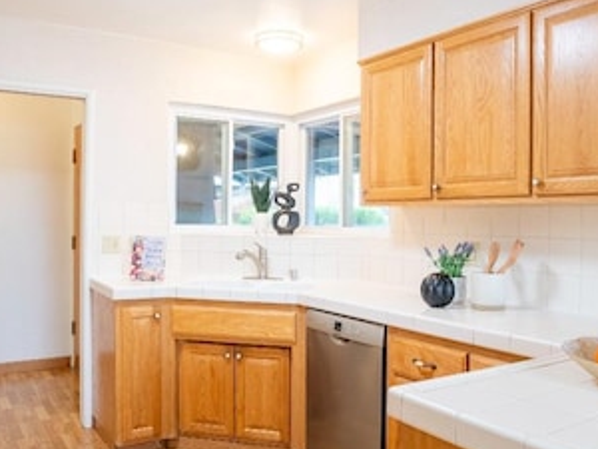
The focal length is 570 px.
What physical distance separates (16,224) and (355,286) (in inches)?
117

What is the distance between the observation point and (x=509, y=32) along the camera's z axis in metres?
2.27

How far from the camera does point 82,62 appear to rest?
342cm

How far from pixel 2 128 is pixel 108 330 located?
7.75 feet

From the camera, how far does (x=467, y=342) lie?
208cm

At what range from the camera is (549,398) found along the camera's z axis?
119 cm

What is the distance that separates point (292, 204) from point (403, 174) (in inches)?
41.0

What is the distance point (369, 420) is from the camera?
8.14 ft

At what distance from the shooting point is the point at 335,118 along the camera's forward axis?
3877 mm

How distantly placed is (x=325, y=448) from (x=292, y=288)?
80 centimetres

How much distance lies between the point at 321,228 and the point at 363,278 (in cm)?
60

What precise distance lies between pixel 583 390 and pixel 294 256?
252cm

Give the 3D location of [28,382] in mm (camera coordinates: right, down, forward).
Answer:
(-2082, 1214, 4379)

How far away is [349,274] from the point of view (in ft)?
11.5

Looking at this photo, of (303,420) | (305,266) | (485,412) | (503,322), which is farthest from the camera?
(305,266)

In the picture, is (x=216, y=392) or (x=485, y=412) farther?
(x=216, y=392)

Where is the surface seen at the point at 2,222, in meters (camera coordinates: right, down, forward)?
(-2.37, -0.01, 4.56)

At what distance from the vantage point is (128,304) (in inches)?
119

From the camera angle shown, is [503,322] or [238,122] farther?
[238,122]

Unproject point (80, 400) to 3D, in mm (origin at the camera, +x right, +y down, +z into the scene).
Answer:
(-1370, 1101, 3567)

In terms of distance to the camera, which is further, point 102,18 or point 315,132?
point 315,132

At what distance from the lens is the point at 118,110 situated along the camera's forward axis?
3.53 meters

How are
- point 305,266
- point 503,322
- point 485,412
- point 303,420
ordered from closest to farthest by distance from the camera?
1. point 485,412
2. point 503,322
3. point 303,420
4. point 305,266
